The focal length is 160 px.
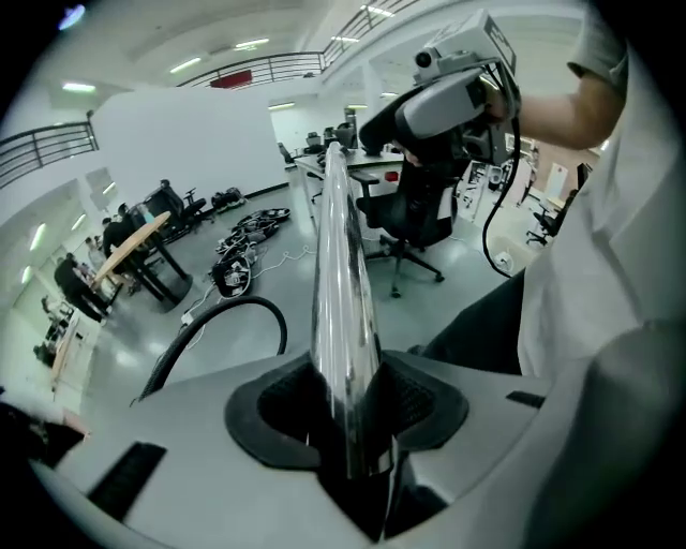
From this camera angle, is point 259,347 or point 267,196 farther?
point 267,196

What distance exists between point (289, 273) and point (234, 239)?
0.995m

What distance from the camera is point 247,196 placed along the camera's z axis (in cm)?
326.4

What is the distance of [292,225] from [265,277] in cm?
91.6

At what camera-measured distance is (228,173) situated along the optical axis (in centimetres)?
273.3

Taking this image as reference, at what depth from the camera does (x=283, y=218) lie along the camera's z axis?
2.107 m

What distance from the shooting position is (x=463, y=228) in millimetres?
1655

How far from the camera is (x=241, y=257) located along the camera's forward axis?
4.471ft

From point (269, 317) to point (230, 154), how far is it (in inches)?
142.11

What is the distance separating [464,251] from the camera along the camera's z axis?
4.524 ft

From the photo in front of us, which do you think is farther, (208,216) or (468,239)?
(208,216)

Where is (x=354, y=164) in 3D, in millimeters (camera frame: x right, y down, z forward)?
(69, -681, 923)

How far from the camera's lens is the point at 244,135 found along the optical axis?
2.447m

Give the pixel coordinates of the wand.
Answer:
(344, 312)

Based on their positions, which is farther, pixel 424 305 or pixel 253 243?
pixel 253 243

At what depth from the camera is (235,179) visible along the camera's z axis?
2.895 metres

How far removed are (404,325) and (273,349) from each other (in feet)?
2.717

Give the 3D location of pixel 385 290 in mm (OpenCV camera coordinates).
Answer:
(305, 136, 1159)
